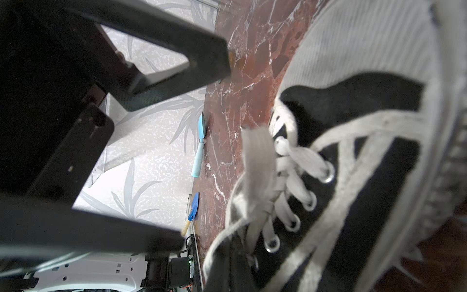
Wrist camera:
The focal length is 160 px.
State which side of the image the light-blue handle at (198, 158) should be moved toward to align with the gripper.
Right
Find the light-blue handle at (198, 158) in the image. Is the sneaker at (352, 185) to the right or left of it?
Right
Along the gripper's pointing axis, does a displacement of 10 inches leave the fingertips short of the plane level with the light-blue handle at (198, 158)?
Yes
